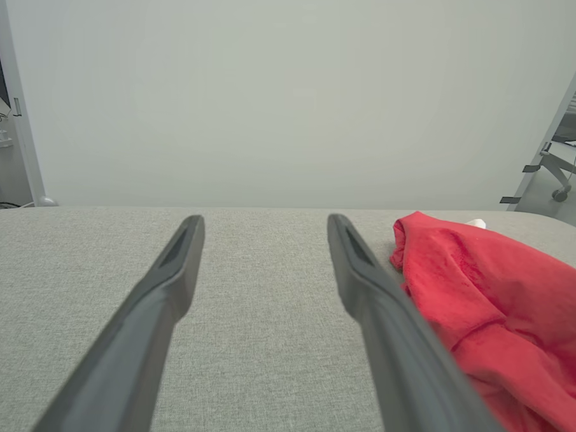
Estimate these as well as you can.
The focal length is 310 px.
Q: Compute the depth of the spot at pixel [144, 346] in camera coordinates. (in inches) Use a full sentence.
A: The spot at pixel [144, 346] appears at a camera distance of 2.5 inches.
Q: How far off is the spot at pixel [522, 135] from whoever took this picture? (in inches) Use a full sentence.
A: The spot at pixel [522, 135] appears at a camera distance of 31.1 inches.
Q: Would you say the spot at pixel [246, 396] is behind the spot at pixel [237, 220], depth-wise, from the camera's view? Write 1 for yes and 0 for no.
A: 0
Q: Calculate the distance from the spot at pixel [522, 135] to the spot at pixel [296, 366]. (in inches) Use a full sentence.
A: Going straight from the spot at pixel [522, 135] to the spot at pixel [296, 366] covers 33.0 inches.
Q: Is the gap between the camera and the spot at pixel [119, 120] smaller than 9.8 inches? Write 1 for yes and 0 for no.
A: 0
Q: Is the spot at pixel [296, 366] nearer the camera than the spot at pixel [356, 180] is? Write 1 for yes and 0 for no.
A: 1
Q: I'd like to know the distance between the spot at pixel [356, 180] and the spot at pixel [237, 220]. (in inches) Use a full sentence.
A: The straight-line distance between the spot at pixel [356, 180] and the spot at pixel [237, 220] is 16.1 inches.
